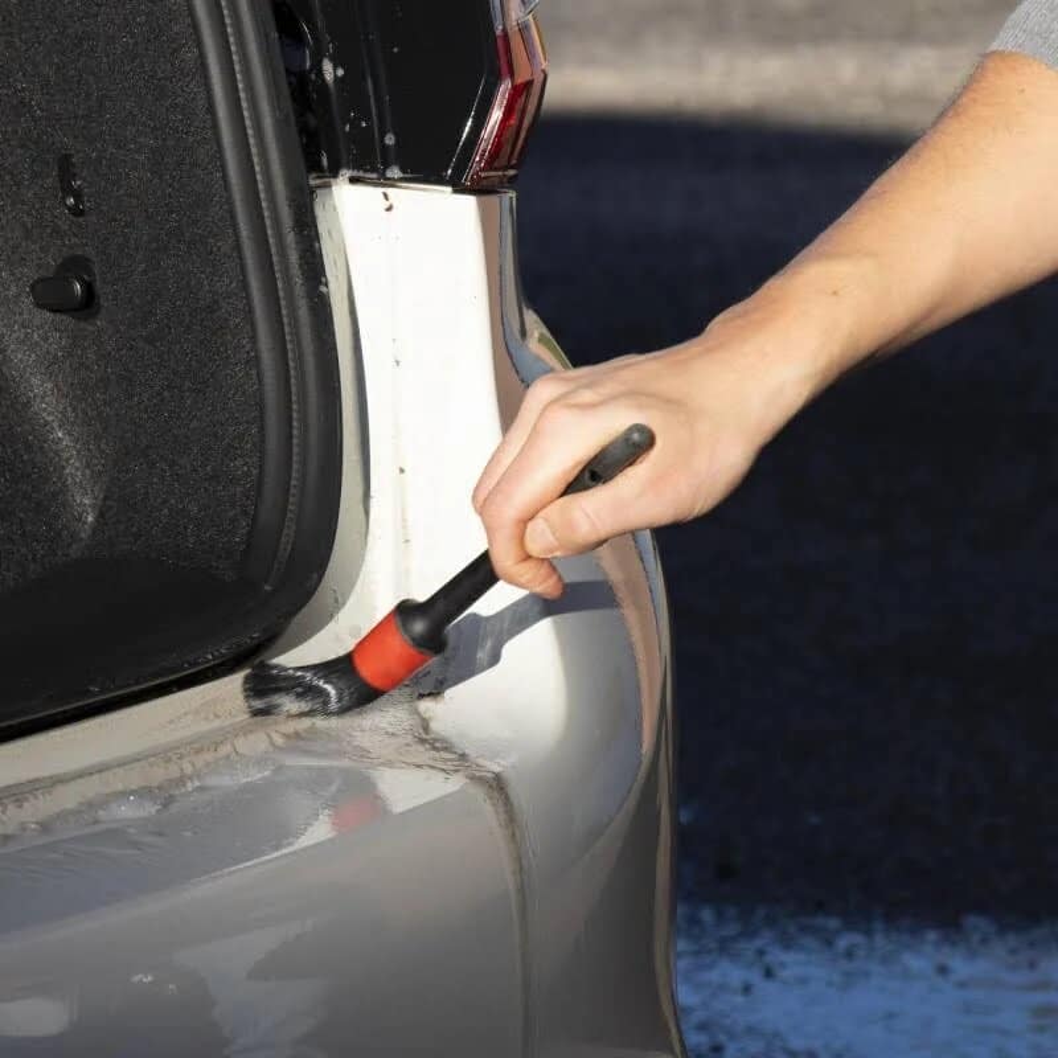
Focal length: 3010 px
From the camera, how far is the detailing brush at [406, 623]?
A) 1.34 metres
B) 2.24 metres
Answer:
A
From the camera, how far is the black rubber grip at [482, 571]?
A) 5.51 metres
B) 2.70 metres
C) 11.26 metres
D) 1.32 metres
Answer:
D
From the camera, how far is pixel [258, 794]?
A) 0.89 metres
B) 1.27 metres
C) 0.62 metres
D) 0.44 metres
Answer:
B
